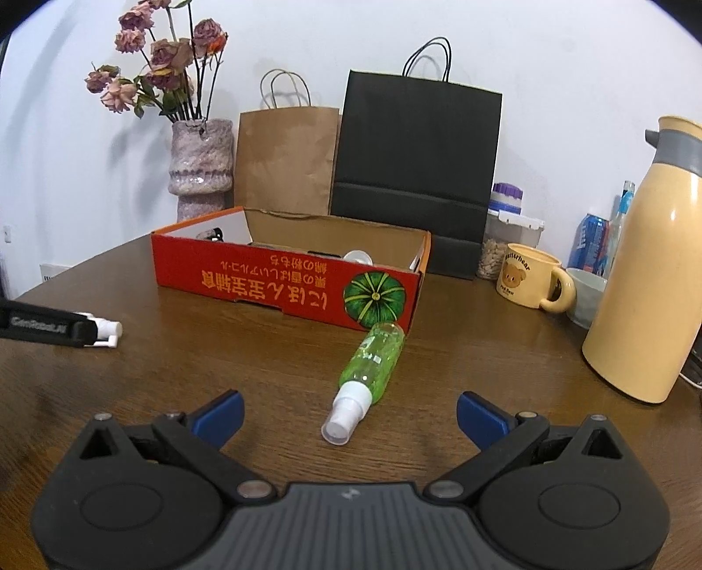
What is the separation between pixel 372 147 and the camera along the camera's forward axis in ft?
1.554

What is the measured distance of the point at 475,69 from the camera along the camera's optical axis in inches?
18.32

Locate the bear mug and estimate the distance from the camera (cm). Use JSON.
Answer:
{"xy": [530, 281], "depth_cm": 43.5}

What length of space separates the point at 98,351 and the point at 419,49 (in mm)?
680

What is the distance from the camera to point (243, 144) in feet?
1.830

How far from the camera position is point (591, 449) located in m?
0.070

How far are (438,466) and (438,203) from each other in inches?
16.62

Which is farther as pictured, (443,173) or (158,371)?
(443,173)

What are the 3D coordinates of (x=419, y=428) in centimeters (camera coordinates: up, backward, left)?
(-7.8, -21.6, -4.7)

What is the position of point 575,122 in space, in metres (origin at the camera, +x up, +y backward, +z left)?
(0.403, -0.467, -0.464)

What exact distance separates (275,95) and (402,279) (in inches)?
20.87

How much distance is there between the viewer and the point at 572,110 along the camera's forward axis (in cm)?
45.7

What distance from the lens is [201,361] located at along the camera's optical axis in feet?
0.831

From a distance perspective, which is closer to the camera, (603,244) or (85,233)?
(603,244)

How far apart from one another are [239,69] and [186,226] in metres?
0.421

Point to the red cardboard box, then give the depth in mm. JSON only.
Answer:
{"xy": [281, 289], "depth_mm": 332}

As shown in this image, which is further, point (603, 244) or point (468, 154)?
point (603, 244)

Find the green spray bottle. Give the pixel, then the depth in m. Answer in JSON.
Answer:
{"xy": [373, 363], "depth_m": 0.230}

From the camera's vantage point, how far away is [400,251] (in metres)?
0.512

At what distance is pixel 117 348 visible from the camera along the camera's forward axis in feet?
0.814

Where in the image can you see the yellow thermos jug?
(649, 285)
